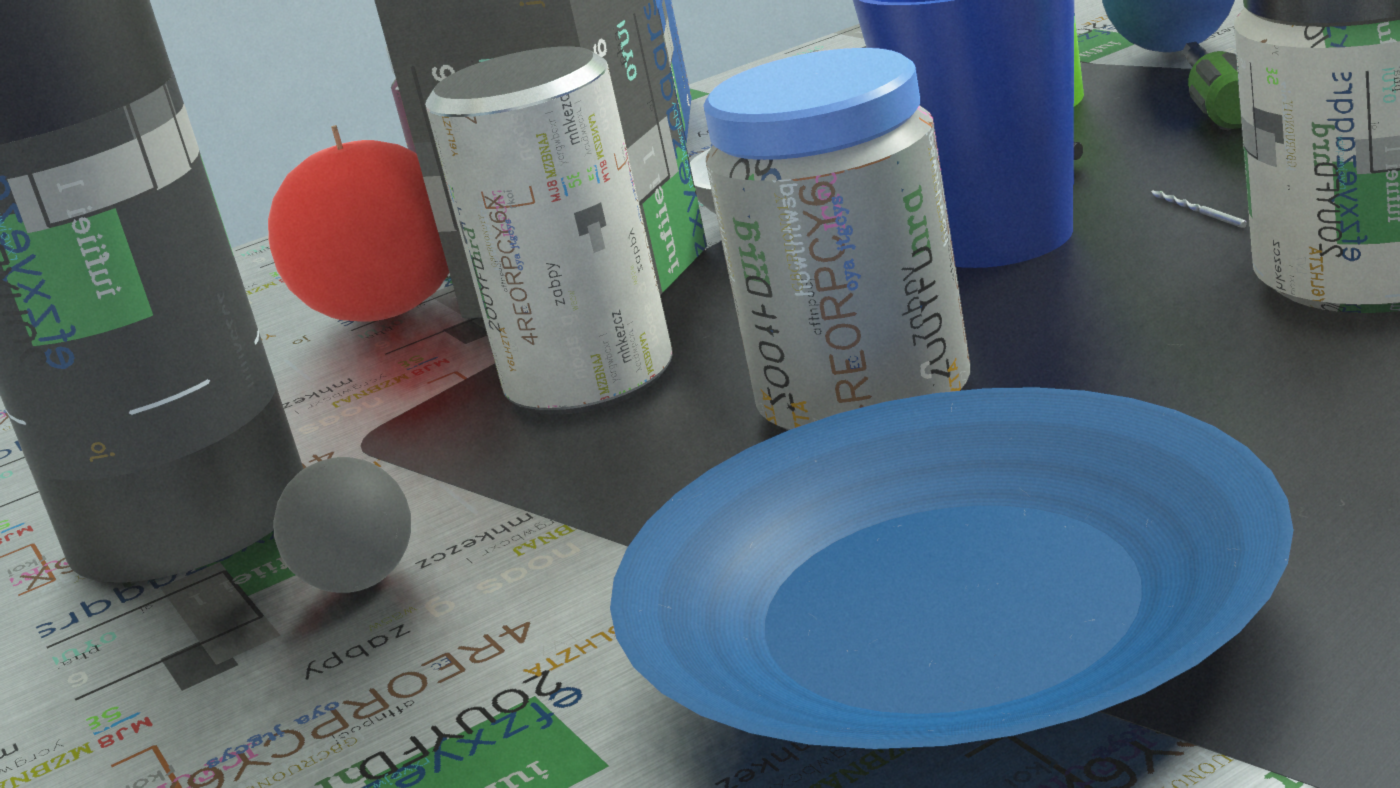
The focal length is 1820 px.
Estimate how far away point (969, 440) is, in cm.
55.6
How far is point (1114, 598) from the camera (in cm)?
48.2
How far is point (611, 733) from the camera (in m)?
0.480
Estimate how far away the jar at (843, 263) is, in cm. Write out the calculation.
Real size ≈ 11.8 cm
Opposite edges: (801, 55), (873, 404)
Apparent size = √((873 − 801)² + (404 − 55)²) = 356 px
Distance from the camera = focal length × real size ÷ apparent size = 1820 × 11.8 ÷ 356 = 60.3 cm
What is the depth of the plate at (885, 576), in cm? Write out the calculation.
Real size ≈ 17.8 cm
Opposite edges: (612, 618), (1290, 516)
Apparent size = √((1290 − 612)² + (618 − 516)²) = 686 px
Distance from the camera = focal length × real size ÷ apparent size = 1820 × 17.8 ÷ 686 = 47.2 cm
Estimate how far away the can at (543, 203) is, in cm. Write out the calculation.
Real size ≈ 13.2 cm
Opposite edges: (509, 54), (590, 410)
Apparent size = √((590 − 509)² + (410 − 54)²) = 365 px
Distance from the camera = focal length × real size ÷ apparent size = 1820 × 13.2 ÷ 365 = 65.8 cm
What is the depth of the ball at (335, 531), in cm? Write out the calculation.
Real size ≈ 4.2 cm
Opposite edges: (294, 573), (390, 477)
Apparent size = √((390 − 294)² + (573 − 477)²) = 136 px
Distance from the camera = focal length × real size ÷ apparent size = 1820 × 4.2 ÷ 136 = 56.2 cm
